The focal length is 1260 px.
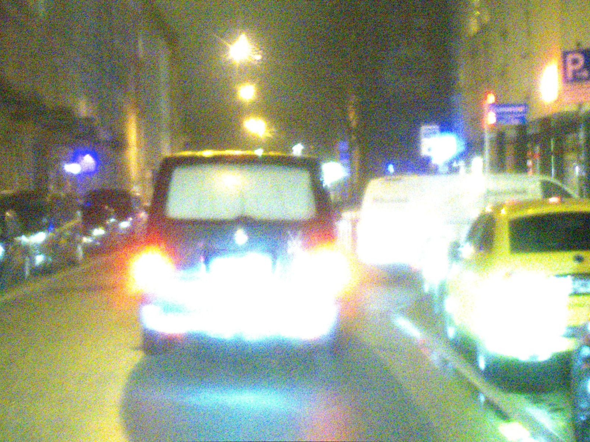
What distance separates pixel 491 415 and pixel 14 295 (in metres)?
13.6

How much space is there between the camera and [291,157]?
11.0m

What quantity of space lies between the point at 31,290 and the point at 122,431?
14.4 metres

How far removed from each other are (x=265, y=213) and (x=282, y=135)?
69 cm

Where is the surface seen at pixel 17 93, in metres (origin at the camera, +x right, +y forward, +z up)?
(-8.64, 39.13, 3.94)

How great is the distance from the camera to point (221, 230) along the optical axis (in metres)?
10.9

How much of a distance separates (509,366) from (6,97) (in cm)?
3066

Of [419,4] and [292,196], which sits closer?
[292,196]

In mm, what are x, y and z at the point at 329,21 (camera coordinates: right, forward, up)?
(1420, 52778, 8282)

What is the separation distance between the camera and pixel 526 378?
33.9 feet

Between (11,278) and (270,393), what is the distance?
13.0 metres

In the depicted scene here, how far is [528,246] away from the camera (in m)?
10.4

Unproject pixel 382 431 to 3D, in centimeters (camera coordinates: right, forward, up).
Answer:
(59, 843, -139)

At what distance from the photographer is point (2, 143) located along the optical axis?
43.0 m

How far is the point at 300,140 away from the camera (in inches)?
430

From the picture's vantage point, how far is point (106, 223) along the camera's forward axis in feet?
119

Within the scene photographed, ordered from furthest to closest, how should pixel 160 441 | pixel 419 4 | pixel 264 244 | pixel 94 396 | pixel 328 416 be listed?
pixel 419 4, pixel 264 244, pixel 94 396, pixel 328 416, pixel 160 441

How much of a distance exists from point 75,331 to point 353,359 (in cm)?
403

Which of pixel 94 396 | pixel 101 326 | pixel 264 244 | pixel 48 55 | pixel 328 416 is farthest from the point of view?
pixel 48 55

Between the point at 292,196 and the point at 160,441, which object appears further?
the point at 292,196

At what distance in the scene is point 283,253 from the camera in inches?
433

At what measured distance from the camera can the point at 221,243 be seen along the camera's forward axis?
1093cm

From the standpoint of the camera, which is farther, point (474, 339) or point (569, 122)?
point (569, 122)
